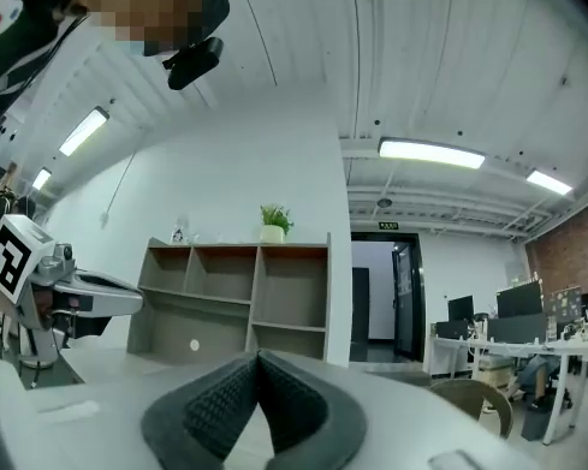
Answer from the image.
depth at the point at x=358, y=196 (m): 2.544
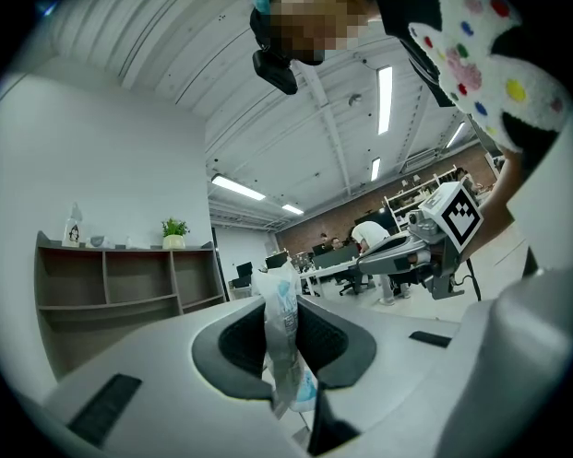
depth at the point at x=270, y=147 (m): 2.061
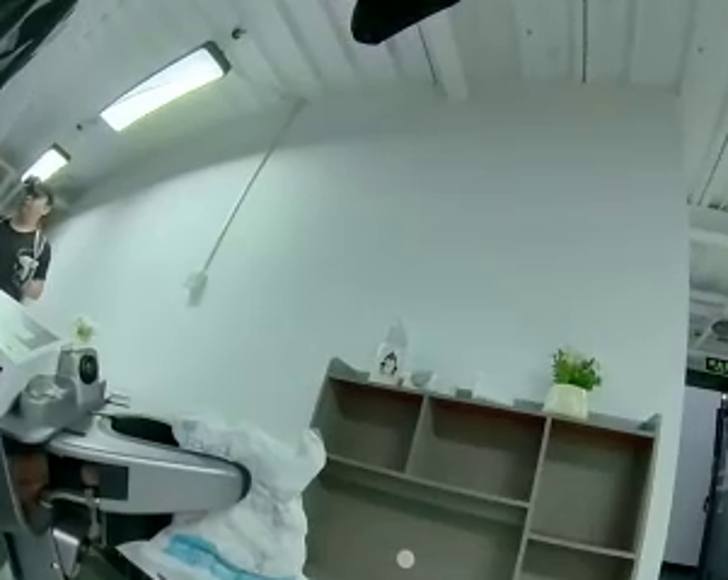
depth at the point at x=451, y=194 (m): 1.332
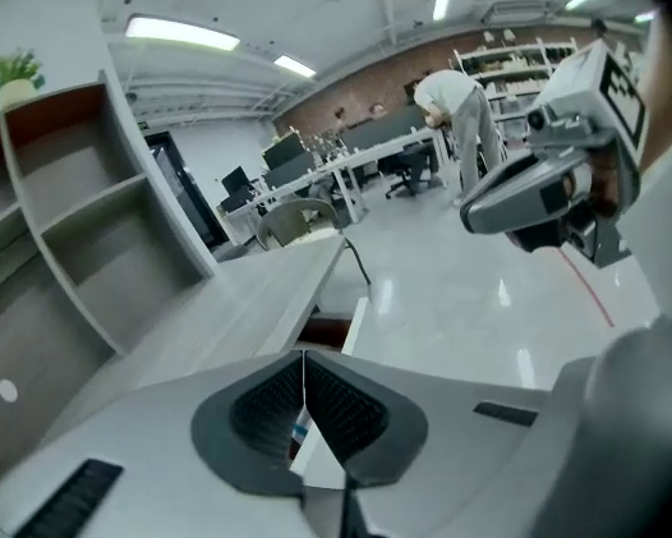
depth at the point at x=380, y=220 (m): 2.155
